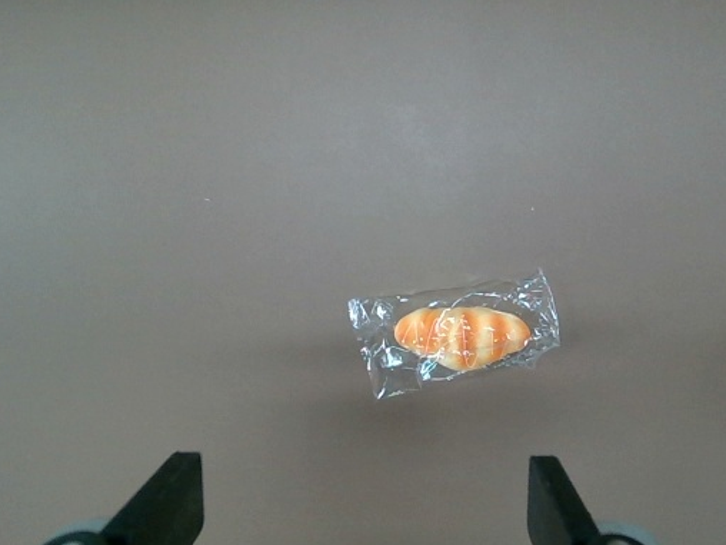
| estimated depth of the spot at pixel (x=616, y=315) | 54 cm. |
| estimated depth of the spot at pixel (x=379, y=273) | 56 cm. |
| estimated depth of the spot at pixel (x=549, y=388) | 56 cm. |
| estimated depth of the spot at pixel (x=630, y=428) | 55 cm. |
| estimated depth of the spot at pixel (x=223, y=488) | 60 cm. |
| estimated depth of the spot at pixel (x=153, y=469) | 60 cm. |
